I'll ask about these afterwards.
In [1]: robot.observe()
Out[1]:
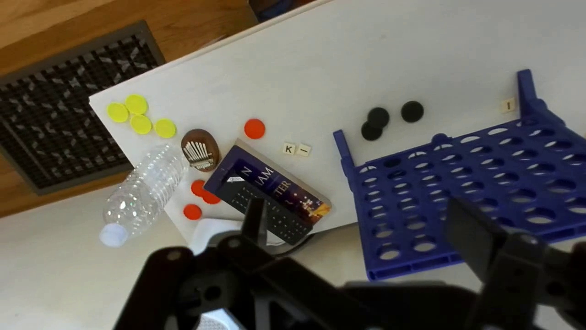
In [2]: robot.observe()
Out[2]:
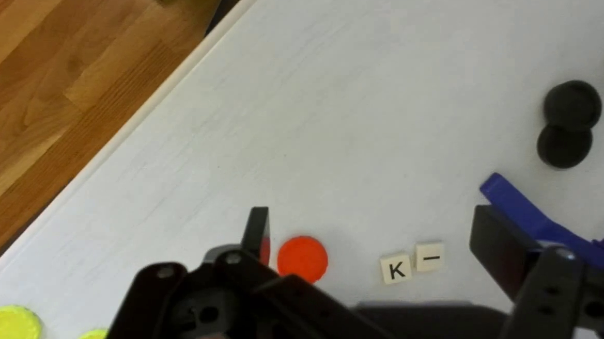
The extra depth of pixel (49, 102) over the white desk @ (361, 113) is 55.0 cm.
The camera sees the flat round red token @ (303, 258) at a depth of 23.6 cm.
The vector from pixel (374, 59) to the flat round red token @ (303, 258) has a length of 12.6 cm.
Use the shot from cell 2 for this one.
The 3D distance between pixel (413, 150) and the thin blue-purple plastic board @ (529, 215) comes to 7.9 cm.
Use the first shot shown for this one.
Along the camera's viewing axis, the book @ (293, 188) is 54.8 cm out.
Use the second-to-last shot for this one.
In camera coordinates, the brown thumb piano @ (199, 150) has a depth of 52.5 cm.
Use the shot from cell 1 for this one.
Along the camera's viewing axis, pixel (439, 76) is 47.0 cm out.
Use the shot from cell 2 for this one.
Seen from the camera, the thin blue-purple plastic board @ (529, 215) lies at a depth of 22.6 cm.
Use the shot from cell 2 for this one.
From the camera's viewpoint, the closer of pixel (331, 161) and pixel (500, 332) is pixel (500, 332).
